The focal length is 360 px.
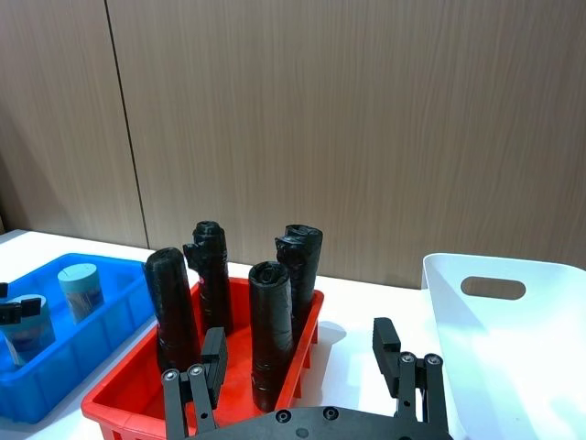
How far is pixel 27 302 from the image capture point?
385mm

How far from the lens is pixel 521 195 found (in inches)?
19.63

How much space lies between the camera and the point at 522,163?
48.3 centimetres

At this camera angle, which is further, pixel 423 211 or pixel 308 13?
pixel 423 211

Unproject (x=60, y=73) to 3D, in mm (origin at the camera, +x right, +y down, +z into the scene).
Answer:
(-427, -272, 661)

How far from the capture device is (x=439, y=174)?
52.4cm

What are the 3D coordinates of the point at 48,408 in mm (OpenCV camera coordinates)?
(-257, 199, 378)

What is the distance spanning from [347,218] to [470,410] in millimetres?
312

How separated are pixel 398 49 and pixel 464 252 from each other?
31.5 centimetres

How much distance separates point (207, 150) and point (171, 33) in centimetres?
19.3

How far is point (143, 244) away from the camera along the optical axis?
75.0 cm

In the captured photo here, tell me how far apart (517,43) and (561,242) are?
0.909 feet

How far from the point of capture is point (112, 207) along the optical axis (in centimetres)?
73.9

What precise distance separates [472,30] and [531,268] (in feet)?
1.009

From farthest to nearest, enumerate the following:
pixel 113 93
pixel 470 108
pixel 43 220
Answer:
pixel 43 220 → pixel 113 93 → pixel 470 108

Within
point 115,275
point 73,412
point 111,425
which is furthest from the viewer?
point 115,275

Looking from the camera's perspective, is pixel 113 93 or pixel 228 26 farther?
pixel 113 93

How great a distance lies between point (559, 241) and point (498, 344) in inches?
6.83

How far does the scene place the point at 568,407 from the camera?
379mm

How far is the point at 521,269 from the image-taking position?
1.496ft

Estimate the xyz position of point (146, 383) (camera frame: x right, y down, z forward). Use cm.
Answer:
(-15.5, 17.5, 38.3)

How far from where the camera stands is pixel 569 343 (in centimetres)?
43.9

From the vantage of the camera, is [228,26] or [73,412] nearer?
[73,412]
